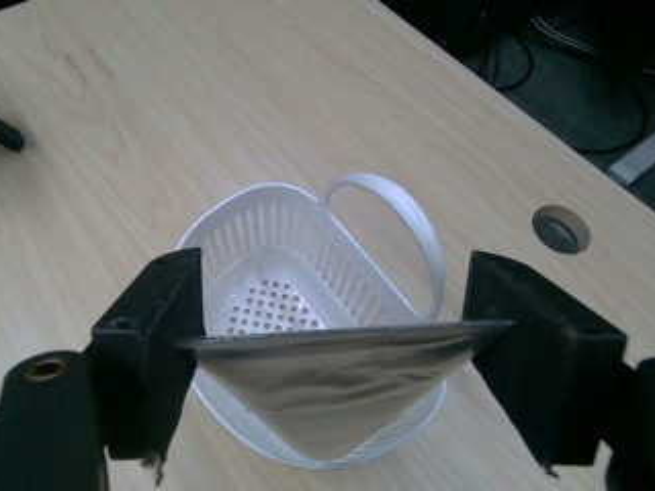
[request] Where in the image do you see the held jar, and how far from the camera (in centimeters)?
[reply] not in view
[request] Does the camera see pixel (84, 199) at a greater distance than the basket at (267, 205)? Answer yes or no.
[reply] yes
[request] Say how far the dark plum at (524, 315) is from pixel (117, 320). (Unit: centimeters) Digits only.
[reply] no dark plum in this image
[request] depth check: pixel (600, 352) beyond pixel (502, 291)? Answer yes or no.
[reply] no
